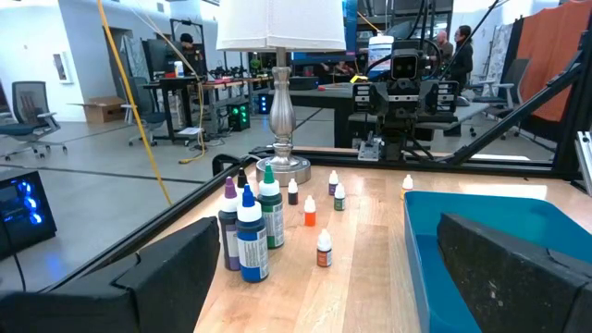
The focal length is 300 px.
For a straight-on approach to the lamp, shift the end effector 2.6in left and 4.2in up.
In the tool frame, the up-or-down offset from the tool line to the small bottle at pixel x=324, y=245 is 6.5in down.
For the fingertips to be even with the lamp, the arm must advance 16.6in.
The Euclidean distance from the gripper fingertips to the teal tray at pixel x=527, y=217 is 16.0in.
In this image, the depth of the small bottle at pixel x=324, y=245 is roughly 15.1in.
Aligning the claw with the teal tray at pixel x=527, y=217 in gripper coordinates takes 11.5in right and 5.4in down.
